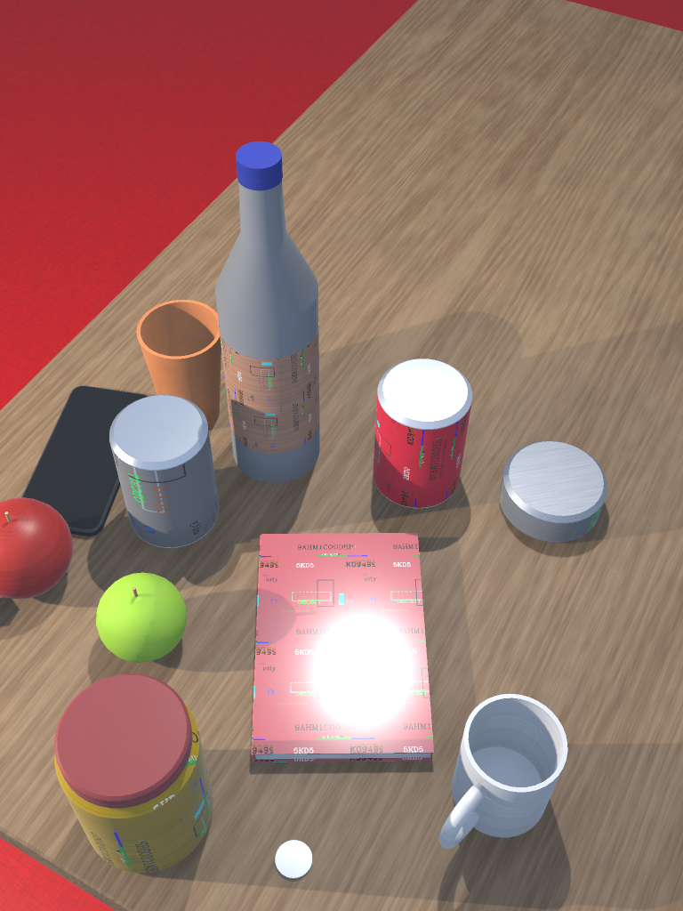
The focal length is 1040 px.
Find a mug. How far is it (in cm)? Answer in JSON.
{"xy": [510, 758], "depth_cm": 73.3}
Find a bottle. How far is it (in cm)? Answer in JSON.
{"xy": [269, 330], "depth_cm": 75.0}
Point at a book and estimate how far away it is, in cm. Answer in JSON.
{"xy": [341, 650], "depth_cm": 77.4}
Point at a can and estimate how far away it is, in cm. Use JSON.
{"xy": [421, 431], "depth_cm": 79.3}
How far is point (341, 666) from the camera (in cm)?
76.5
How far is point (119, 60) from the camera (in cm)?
252.1
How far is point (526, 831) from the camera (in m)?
0.70
